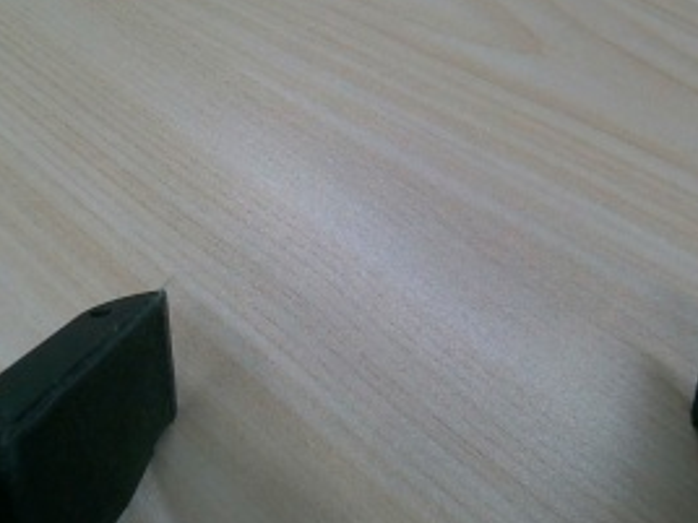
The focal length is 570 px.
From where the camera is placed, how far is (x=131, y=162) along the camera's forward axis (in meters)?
0.13

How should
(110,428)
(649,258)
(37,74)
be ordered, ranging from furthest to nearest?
1. (37,74)
2. (649,258)
3. (110,428)

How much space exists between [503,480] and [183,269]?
0.07 metres

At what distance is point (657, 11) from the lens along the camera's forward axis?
0.14m

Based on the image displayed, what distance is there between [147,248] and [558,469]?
88 millimetres

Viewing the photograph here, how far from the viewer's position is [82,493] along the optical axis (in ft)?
0.20

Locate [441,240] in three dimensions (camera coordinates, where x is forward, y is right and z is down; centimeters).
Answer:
(11.5, 1.9, -0.4)

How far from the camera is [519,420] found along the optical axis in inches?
3.80

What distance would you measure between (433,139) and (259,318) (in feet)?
0.18

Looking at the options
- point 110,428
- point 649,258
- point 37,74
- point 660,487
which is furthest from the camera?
point 37,74

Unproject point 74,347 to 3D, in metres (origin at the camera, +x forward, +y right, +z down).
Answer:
(0.065, -0.031, 0.010)

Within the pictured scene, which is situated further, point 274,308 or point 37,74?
point 37,74

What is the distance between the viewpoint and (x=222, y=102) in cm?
13.5

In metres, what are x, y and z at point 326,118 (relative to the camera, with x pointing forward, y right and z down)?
(0.131, -0.005, -0.033)

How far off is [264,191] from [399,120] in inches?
1.38

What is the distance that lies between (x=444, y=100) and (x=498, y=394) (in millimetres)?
70

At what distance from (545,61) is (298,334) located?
0.298 feet

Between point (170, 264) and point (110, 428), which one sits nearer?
point (110, 428)

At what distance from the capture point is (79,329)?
2.74 inches

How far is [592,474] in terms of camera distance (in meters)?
0.09

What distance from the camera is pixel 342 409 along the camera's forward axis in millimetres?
99

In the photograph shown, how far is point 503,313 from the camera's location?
0.11 metres

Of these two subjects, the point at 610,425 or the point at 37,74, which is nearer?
the point at 610,425
